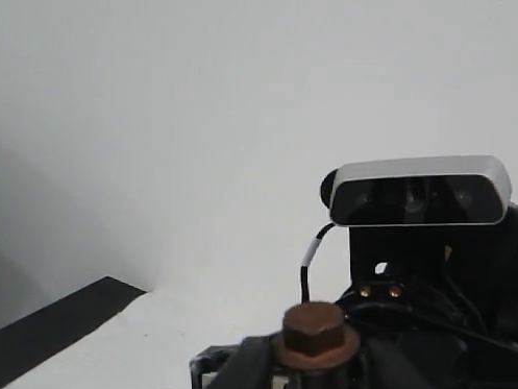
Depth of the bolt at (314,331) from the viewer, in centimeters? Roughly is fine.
approximately 11 centimeters
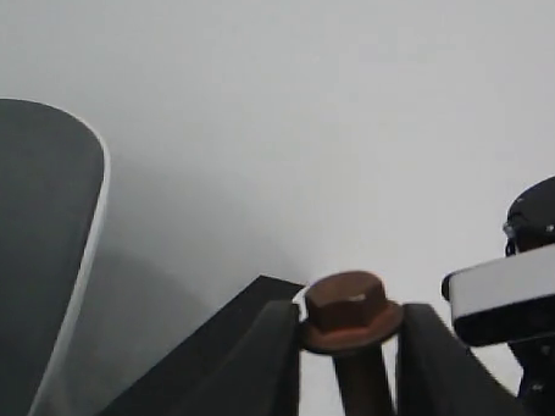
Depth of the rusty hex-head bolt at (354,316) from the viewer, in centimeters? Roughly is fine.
approximately 11 centimeters
